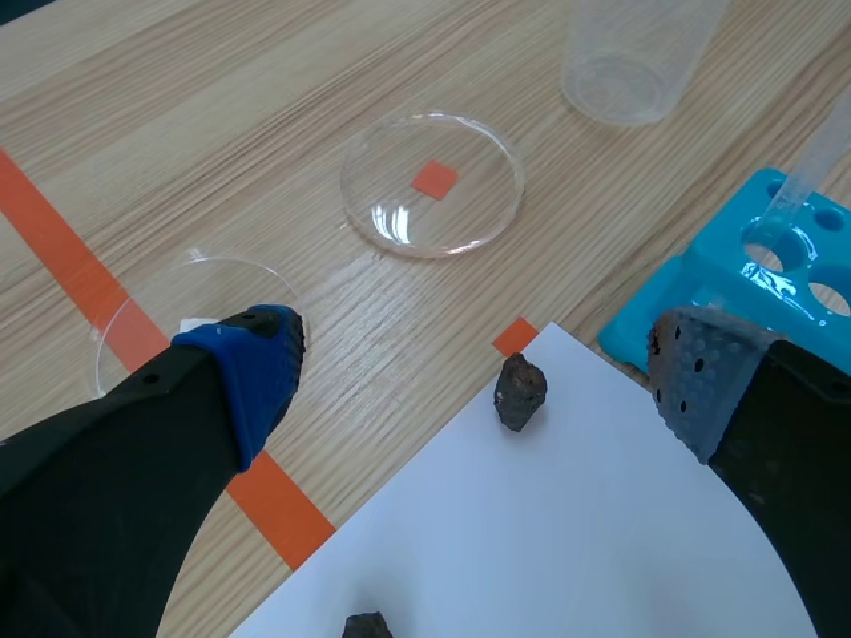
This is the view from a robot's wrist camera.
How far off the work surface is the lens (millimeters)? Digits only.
200

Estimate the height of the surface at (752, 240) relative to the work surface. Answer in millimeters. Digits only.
70

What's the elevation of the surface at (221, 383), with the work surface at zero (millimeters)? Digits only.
115

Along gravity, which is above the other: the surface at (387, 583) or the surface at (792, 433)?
surface at (792, 433)

